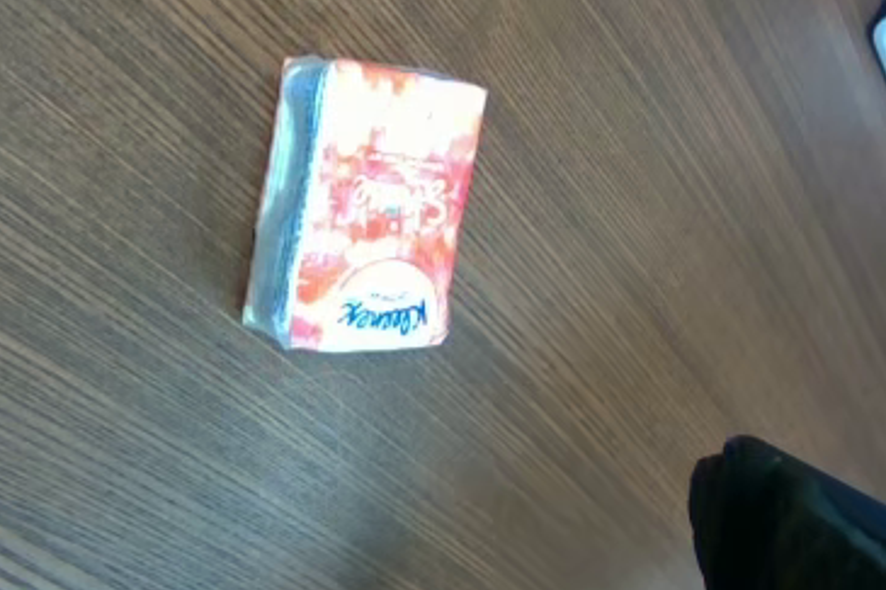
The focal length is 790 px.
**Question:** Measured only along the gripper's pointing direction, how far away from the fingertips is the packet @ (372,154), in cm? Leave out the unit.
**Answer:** 11.4

